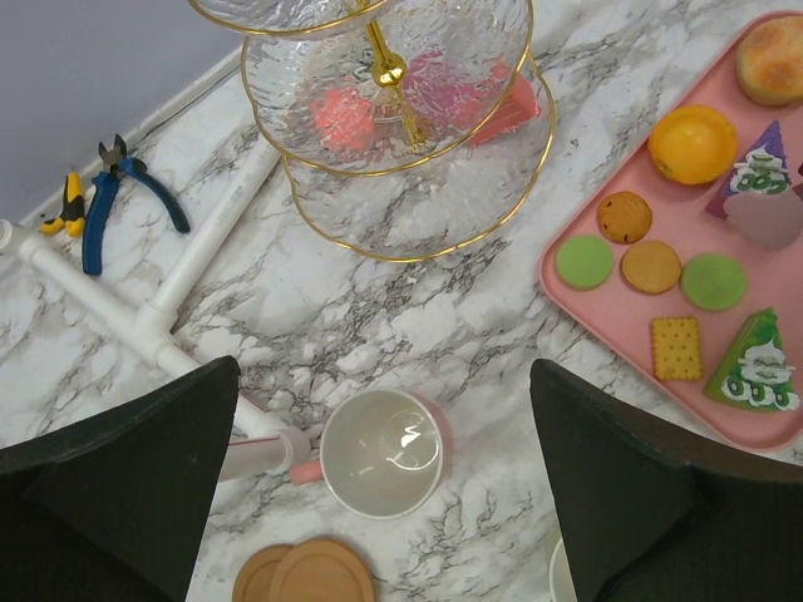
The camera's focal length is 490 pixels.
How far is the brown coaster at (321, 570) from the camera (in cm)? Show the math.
True span ≈ 7.8 cm
Edge pixels: (276, 570), (369, 570)
Apparent span = 369 − 276 = 93 px
Distance = focal length × true span / apparent span = 490 × 7.8 / 93 = 41.1 cm
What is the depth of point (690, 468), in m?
0.07
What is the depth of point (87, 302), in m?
0.48
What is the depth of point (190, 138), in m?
0.52
